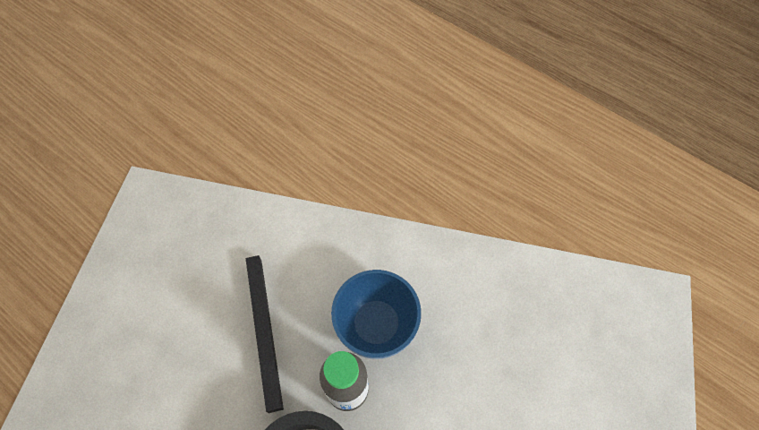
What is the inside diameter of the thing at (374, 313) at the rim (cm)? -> 8.5
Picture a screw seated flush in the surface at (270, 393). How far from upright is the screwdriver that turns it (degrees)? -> 0
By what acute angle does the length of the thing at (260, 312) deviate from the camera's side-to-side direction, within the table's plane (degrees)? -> 77
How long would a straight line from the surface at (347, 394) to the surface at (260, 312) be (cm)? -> 15.5
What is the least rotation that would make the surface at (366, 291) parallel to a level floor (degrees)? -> 52
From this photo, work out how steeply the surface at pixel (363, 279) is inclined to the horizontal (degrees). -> 79
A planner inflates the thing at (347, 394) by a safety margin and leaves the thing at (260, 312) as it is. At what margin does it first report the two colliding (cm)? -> 4.6
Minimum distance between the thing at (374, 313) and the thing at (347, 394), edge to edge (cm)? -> 0.8
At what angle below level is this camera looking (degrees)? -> 63
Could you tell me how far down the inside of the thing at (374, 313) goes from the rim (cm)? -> 3.8
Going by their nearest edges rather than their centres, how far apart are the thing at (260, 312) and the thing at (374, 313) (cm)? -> 7.0
